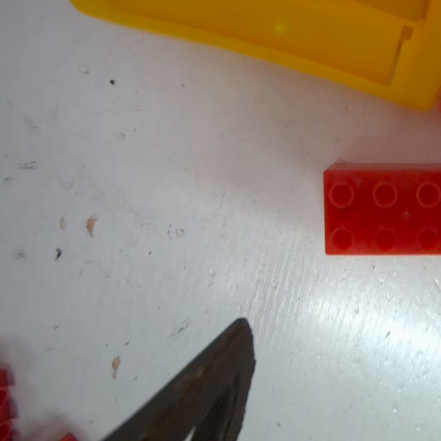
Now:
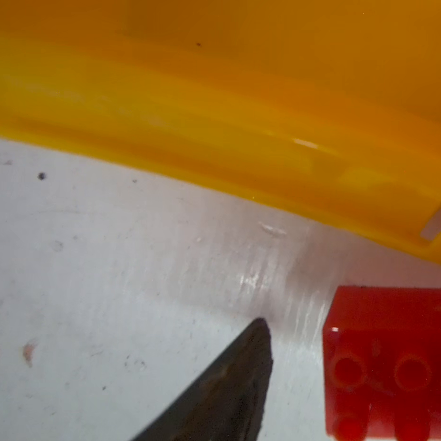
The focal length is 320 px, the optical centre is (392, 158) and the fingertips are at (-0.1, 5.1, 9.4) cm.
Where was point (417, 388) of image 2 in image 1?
[388, 205]
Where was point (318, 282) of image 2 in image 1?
[319, 161]
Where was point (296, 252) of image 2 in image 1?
[303, 138]
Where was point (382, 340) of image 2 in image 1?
[365, 175]
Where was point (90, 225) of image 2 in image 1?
[146, 120]
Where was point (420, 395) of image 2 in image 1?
[391, 213]
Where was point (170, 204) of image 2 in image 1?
[209, 102]
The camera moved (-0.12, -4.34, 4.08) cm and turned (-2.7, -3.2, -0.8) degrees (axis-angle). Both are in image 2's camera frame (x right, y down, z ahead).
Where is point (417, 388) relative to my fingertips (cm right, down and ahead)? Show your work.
In image 1: (388, 205)
Lens distortion: small
Without the rotation = (388, 205) rotated by (2.7, 3.2, 0.8) degrees = (405, 190)
Disparity in y = 190 - 388 = -198 px
Pixels from centre = 190 - 158 = 32 px
Depth = (focal length * move down - pixels from centre * move ahead) / disparity = (320 * (-4.34) - 32 * 4.08) / (-198) = (-1388.8 - 130.56) / (-198) = -1519.36 / (-198) = 7.7 cm
Right of the camera: about 0.6 cm
Down from the camera: about 5.2 cm
From the fingertips = (right, down, depth) - fingertips = (0.6, 5.2, 7.7) - (-0.1, 5.1, 9.4) = (0.7, 0.1, -1.7) cm
Would closing now pinch that exact spot? yes
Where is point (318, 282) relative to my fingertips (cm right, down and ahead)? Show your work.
In image 1: (319, 161)
Lens distortion: small
Without the rotation = (319, 161) rotated by (2.7, 3.2, 0.8) degrees = (338, 145)
Disparity in y = 145 - 282 = -137 px
Pixels from centre = 145 - 158 = -13 px
Depth = (focal length * move down - pixels from centre * move ahead) / disparity = (320 * (-4.34) - (-13) * 4.08) / (-137) = (-1388.8 - (-53.04)) / (-137) = -1335.76 / (-137) = 9.8 cm
Right of the camera: about -2.3 cm
Down from the camera: about 3.6 cm
From the fingertips = (right, down, depth) - fingertips = (-2.3, 3.6, 9.8) - (-0.1, 5.1, 9.4) = (-2.2, -1.5, 0.4) cm
Would closing now pinch that exact spot? maybe
